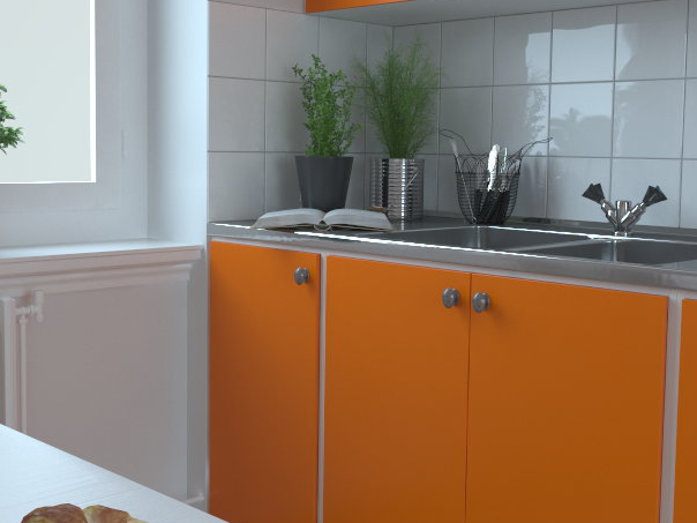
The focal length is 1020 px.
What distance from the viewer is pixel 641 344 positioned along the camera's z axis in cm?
173

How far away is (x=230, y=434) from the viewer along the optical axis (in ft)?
8.42

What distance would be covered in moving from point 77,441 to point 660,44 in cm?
168

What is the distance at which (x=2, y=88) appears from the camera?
2218 mm

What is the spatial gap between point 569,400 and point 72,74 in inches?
58.7

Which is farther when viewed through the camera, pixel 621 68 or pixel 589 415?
pixel 621 68

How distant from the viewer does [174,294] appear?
2.64m

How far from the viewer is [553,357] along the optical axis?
1.86 metres

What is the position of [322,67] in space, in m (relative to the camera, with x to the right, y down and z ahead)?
(-0.07, -0.49, 2.58)

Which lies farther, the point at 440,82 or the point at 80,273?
the point at 440,82

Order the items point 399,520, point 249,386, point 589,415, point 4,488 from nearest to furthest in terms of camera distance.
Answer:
point 4,488, point 589,415, point 399,520, point 249,386

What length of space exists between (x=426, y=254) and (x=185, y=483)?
3.48ft

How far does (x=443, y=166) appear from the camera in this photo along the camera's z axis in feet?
9.47

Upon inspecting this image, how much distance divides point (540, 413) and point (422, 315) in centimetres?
33

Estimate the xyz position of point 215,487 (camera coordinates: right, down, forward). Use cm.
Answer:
(-34, 57, 263)

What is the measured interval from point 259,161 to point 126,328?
547 millimetres

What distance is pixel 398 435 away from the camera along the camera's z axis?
7.06 feet

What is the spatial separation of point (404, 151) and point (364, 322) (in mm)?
717

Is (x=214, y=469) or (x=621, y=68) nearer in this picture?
(x=621, y=68)

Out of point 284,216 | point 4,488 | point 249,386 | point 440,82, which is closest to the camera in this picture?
point 4,488

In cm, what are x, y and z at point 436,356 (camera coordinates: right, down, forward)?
(18, 19, 206)

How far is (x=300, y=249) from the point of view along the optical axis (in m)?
2.35

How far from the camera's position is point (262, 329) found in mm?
2449
